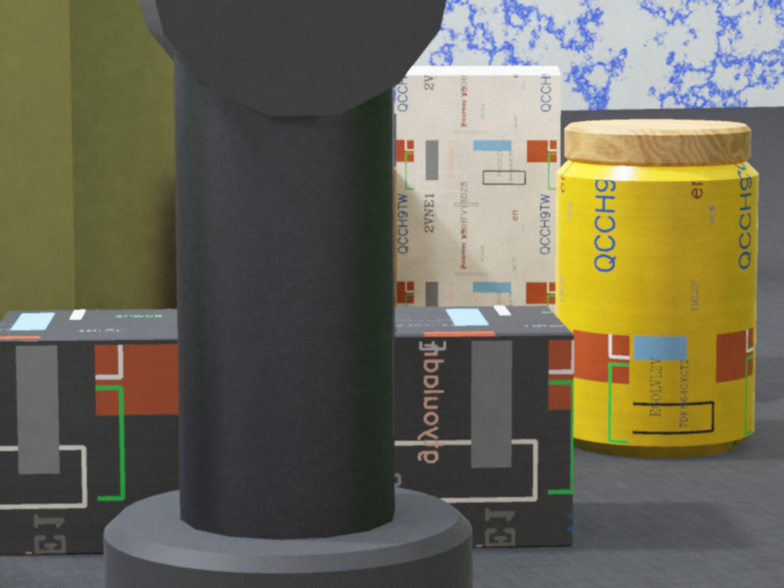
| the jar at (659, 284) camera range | 93.7cm |
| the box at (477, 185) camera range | 107.4cm |
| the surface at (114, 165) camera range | 94.6cm |
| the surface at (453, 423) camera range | 79.3cm |
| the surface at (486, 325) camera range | 80.9cm |
